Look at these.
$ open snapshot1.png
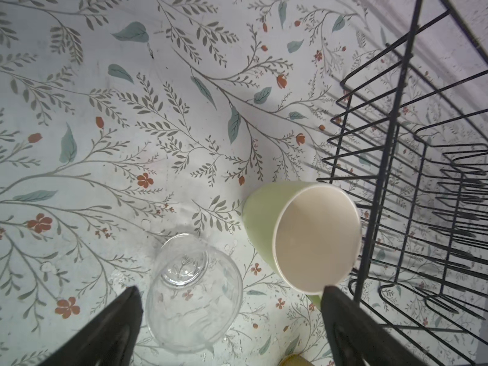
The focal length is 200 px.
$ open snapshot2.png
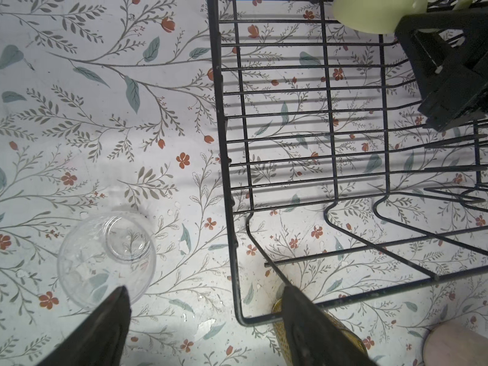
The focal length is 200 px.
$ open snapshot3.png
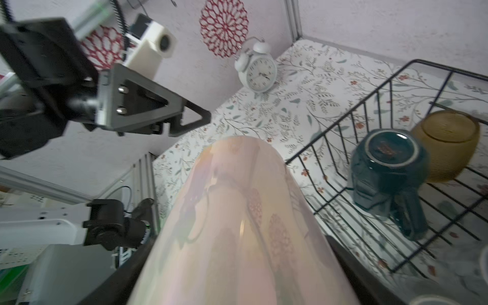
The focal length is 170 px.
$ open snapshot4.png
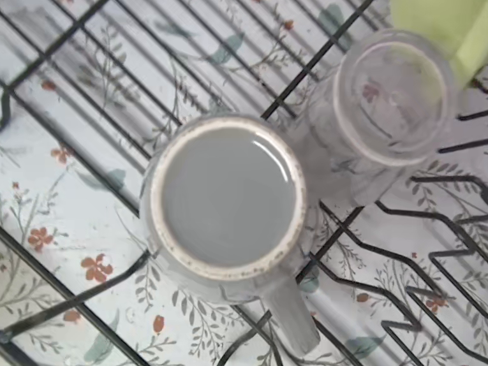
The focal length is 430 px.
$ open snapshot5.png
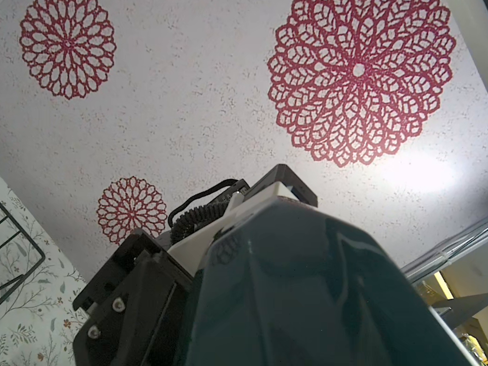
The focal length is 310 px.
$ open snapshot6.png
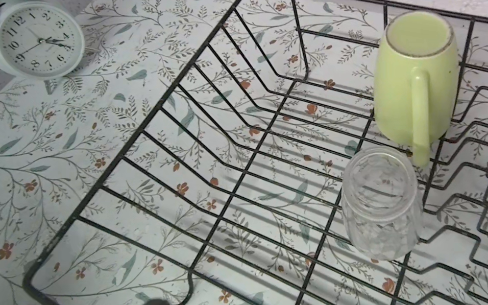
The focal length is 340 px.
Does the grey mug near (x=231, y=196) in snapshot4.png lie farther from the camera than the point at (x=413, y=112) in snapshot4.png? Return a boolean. False
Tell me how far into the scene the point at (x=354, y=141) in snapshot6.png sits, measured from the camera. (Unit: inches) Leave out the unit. 15.0
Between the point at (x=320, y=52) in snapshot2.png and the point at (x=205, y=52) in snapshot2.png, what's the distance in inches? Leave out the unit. 5.8
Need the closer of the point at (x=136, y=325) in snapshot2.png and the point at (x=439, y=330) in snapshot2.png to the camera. point at (x=136, y=325) in snapshot2.png
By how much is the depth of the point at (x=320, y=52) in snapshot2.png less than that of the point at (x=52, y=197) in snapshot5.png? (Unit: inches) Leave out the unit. 15.4
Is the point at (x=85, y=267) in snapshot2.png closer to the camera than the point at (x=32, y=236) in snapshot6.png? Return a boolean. True
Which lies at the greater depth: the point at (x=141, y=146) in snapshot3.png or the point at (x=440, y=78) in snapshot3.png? point at (x=141, y=146) in snapshot3.png
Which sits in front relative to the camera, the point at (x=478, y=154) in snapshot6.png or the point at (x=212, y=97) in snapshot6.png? point at (x=478, y=154) in snapshot6.png
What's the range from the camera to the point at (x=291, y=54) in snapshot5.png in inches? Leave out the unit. 27.9
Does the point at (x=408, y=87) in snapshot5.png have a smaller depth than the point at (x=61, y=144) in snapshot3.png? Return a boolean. False
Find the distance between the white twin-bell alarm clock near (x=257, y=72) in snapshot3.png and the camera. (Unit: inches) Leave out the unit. 19.7
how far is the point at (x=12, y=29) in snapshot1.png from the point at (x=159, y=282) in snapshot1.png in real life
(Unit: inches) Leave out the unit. 9.3
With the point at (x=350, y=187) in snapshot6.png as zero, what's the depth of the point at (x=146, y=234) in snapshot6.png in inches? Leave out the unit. 6.8
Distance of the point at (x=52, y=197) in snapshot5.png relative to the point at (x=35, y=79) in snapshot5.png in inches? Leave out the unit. 9.7
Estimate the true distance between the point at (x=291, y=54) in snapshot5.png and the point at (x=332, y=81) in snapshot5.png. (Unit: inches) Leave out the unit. 4.1
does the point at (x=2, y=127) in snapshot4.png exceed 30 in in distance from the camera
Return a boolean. False
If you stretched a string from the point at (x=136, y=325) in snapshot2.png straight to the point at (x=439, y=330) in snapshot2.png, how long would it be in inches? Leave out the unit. 16.0
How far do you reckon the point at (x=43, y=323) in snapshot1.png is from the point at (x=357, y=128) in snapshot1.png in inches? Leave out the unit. 15.6
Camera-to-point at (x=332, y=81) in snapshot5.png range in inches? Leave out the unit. 28.9
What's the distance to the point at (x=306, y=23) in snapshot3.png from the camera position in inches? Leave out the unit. 24.0
